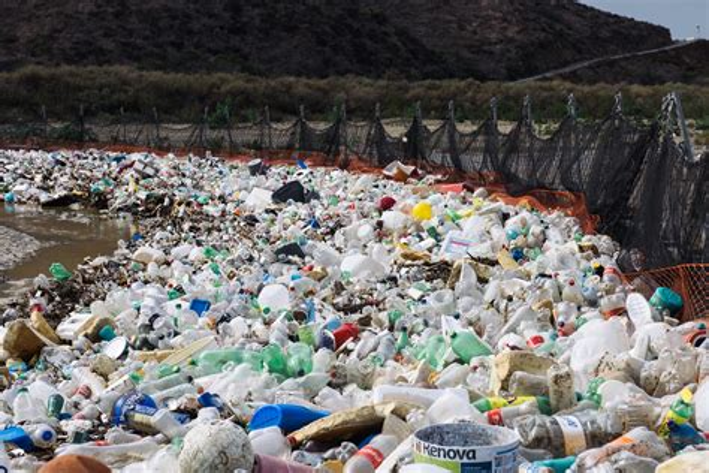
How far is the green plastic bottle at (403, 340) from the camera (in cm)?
533.0
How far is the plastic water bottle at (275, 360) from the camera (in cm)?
490.6
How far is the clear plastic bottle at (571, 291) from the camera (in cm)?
605.9
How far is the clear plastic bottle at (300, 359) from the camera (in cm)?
493.4
